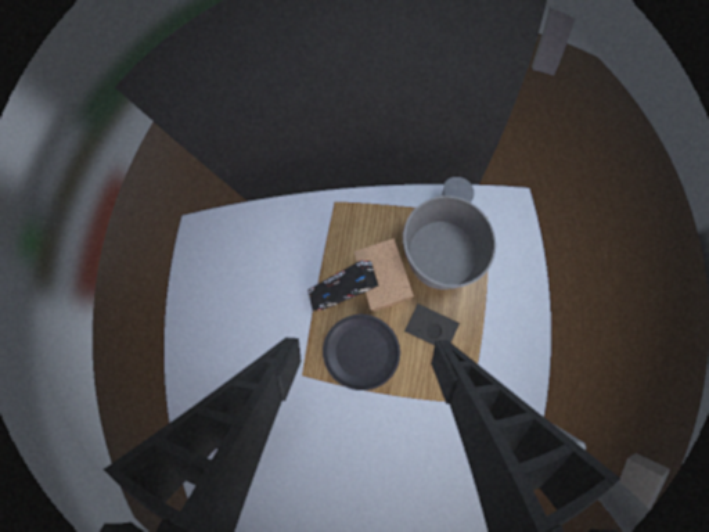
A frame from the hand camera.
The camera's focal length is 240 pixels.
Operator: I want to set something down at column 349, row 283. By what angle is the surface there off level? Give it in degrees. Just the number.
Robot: 31
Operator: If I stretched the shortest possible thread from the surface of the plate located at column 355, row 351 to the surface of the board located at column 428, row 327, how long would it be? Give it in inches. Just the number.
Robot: 0.6
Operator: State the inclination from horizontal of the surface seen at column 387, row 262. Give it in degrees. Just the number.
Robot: 0
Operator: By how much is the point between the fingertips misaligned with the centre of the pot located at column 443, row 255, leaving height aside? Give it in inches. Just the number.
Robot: 6.7
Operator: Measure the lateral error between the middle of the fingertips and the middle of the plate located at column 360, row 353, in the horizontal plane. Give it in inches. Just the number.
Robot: 2.7
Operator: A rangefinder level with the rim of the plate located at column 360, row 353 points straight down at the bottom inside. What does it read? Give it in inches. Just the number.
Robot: 0.4
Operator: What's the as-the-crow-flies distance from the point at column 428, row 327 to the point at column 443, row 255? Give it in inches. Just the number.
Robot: 5.4
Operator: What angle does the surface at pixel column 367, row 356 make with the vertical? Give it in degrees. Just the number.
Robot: 90
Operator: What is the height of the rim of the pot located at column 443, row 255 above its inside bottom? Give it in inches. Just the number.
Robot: 3.2
